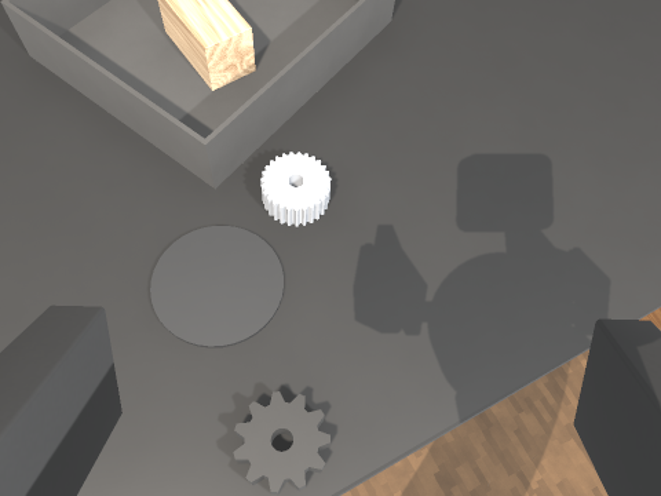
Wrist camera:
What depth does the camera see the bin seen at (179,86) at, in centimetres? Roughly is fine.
about 52 centimetres
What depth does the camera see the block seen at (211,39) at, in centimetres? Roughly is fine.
about 48 centimetres
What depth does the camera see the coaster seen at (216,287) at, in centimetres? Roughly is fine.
about 43 centimetres
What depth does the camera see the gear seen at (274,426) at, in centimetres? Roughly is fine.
about 38 centimetres
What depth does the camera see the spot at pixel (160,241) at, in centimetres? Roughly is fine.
about 45 centimetres
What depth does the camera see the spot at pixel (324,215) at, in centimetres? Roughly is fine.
about 47 centimetres
